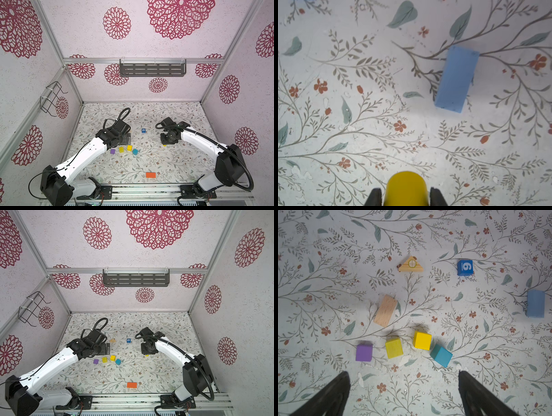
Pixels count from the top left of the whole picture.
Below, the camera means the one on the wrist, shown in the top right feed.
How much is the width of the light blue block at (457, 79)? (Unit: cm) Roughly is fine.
3 centimetres
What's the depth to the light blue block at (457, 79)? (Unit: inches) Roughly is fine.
6 inches
